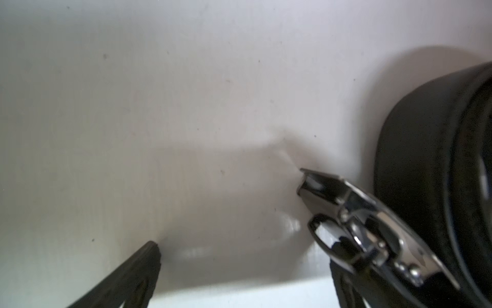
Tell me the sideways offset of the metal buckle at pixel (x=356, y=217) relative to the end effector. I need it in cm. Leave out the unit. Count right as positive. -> +4.8
